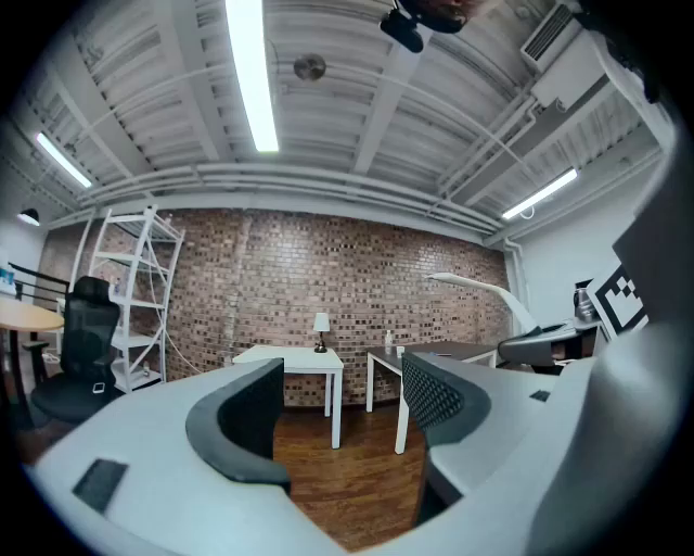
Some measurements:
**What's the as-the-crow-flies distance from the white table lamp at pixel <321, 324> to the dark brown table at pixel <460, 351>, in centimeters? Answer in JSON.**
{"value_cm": 137.1}

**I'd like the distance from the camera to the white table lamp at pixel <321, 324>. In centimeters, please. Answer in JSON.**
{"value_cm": 151.4}

